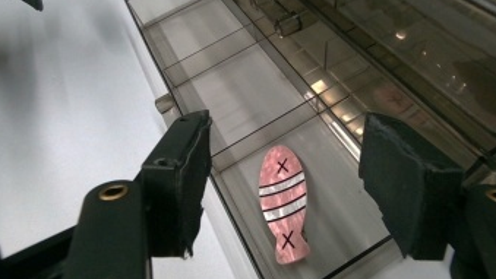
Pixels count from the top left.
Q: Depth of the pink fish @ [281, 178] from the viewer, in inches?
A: 6in
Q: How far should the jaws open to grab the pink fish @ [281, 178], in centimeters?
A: 2cm
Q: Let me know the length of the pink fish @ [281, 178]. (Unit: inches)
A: 2in
